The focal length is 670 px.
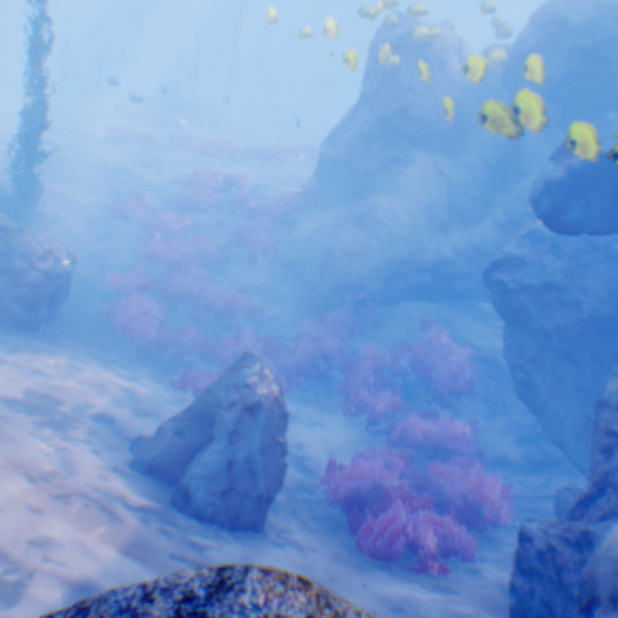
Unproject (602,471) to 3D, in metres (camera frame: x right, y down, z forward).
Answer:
(3.66, 1.94, 8.51)

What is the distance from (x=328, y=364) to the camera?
16.8 metres

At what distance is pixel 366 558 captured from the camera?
8.97 m

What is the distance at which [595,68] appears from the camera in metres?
17.2

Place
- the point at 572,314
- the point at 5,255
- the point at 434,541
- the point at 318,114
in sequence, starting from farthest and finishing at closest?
the point at 318,114, the point at 5,255, the point at 572,314, the point at 434,541

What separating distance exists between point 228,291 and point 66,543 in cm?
1219

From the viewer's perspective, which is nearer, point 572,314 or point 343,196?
point 572,314

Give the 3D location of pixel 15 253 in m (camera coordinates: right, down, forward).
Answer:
(-5.75, -1.26, 14.04)

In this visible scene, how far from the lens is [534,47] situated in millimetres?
17754

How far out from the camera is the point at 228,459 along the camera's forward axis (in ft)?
29.8

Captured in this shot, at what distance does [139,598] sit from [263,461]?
25.2 feet

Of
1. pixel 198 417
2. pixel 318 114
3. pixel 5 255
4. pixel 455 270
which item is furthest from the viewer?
pixel 318 114

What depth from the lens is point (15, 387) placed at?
1064 cm

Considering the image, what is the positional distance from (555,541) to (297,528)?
334 centimetres

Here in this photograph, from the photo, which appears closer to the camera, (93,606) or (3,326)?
(93,606)

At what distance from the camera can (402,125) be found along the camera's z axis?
18.7 m

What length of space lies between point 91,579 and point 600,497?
5.58 meters

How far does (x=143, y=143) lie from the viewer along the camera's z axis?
101 ft

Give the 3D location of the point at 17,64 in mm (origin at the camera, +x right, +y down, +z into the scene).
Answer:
(-28988, -24968, 67178)

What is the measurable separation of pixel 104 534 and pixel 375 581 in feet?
9.99

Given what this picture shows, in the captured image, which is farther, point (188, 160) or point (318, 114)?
point (318, 114)

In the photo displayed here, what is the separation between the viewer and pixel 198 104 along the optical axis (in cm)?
4296

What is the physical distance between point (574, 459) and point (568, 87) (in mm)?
10753
